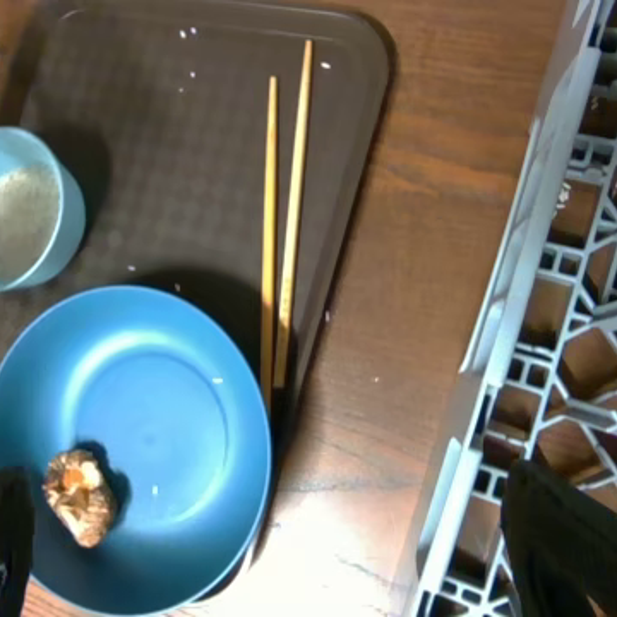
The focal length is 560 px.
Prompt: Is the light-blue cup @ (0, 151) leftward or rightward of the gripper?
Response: left

